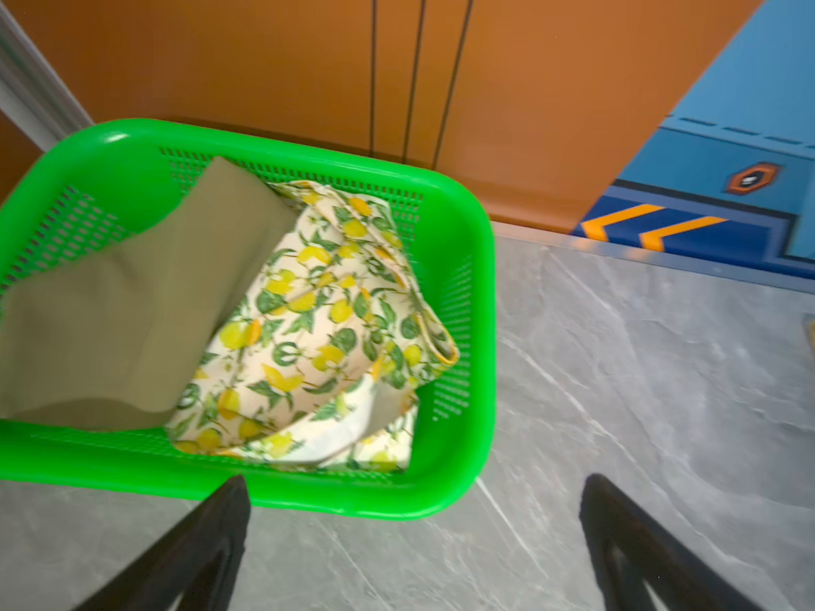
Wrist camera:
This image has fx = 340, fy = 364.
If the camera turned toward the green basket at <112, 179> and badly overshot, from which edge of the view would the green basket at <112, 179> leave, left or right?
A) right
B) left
A)
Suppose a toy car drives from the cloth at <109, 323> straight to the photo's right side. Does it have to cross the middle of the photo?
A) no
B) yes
B)
